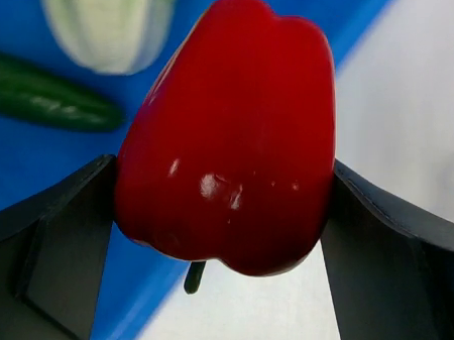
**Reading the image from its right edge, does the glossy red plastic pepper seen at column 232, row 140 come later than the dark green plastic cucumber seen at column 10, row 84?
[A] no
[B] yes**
A

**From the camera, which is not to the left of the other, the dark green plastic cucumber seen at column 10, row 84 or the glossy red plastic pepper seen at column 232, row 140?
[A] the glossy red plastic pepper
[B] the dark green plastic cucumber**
A

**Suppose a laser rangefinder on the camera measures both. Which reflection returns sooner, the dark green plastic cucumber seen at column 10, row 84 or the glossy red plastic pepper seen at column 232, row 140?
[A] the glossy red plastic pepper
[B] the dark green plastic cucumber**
A

